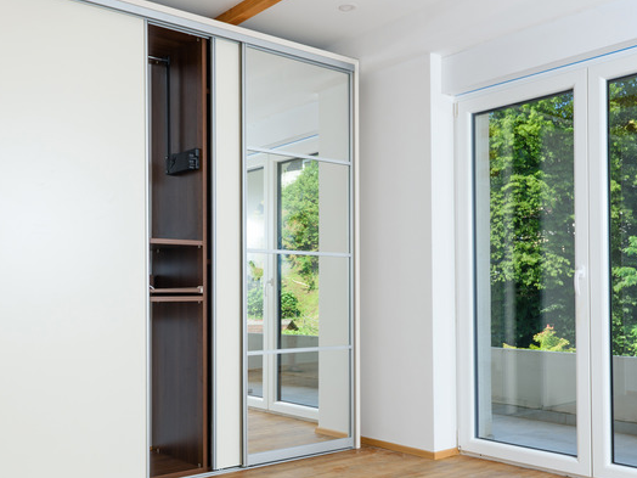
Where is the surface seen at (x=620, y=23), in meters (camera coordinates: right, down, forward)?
(1.49, -1.06, 3.37)

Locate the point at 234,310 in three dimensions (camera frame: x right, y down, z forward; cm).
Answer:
(-49, 41, 389)

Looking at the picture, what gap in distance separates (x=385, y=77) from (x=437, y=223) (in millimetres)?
1068

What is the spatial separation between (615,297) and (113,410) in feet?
8.57

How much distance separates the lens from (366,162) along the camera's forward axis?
459 cm

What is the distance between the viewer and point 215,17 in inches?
165

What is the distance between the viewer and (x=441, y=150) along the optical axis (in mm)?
4227

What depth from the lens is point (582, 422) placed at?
140 inches

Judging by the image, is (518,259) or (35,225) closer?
(35,225)

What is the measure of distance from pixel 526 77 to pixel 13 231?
2867mm

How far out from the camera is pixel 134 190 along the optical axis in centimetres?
353

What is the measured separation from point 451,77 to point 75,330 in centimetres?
264

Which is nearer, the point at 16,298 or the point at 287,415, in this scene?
the point at 16,298

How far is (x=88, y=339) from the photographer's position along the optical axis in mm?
3327

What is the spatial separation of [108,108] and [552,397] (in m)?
2.83

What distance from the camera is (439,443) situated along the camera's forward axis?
4.08 metres

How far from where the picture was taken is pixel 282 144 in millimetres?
4131

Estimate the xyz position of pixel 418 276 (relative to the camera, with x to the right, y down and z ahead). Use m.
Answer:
(0.62, 0.23, 4.19)

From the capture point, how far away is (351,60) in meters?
4.52

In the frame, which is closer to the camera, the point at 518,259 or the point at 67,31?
the point at 67,31

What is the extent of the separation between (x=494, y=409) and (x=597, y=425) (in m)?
0.68
